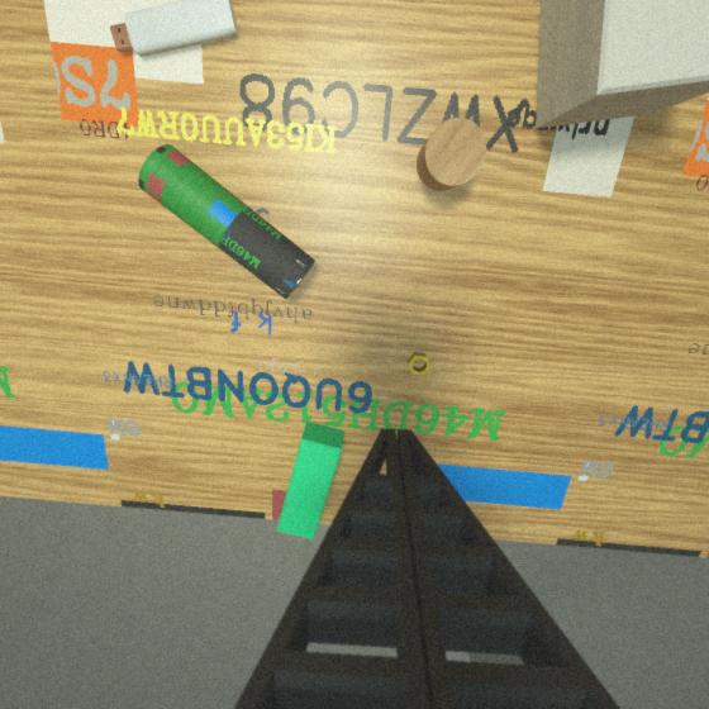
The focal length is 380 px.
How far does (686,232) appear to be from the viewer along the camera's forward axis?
16.0cm

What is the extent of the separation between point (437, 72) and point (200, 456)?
0.686 ft

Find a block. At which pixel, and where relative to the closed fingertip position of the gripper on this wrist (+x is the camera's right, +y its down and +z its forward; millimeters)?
(310, 480), offset (-34, 37, 75)

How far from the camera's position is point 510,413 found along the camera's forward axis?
19.1cm

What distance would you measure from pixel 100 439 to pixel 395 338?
0.167 m

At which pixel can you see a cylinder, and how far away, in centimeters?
(451, 155), 13.1 centimeters

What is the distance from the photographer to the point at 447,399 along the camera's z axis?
190 millimetres

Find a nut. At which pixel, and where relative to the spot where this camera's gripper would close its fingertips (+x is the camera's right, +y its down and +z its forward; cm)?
[420,370], offset (2.0, -1.8, 7.0)

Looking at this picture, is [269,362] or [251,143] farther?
[269,362]

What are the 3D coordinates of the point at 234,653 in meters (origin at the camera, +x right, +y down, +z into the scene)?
(-0.463, 1.159, 1.458)

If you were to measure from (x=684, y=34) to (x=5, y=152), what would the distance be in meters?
0.242

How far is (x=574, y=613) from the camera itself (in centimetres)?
133.6

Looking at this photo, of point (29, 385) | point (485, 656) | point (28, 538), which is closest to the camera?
point (29, 385)

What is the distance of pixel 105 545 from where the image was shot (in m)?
1.291

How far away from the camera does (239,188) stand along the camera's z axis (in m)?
0.159

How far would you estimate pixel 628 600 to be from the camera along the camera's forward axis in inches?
51.51

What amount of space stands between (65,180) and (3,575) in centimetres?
186.2

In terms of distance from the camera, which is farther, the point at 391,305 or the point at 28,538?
the point at 28,538

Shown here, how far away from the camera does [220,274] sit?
0.564ft

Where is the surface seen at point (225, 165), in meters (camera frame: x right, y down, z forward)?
(-0.053, -0.079, 0.157)

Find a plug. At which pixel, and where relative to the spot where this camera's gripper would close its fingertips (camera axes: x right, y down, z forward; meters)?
[175,27], offset (-0.077, -0.144, 0.026)

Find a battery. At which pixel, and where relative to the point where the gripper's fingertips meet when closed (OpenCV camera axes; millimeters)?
(223, 219), offset (-62, -77, 33)
